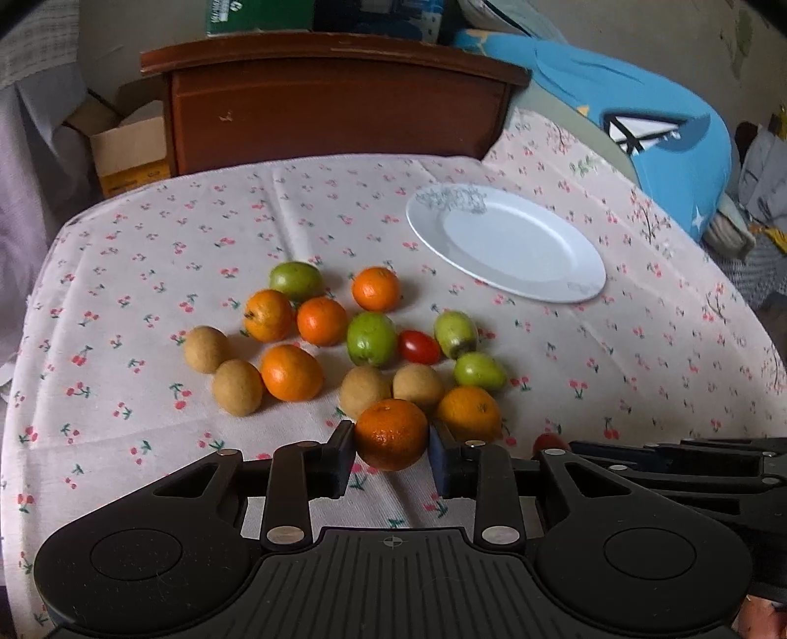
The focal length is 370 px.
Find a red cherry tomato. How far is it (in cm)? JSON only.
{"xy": [418, 346], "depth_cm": 21.2}
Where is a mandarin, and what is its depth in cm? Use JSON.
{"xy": [390, 433], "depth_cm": 13.4}
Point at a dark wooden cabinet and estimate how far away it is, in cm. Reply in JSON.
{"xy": [334, 102], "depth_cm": 36.1}
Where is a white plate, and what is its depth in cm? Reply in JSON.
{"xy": [511, 245], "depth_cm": 33.1}
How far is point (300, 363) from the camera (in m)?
0.177
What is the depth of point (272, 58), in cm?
28.9
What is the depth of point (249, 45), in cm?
25.9
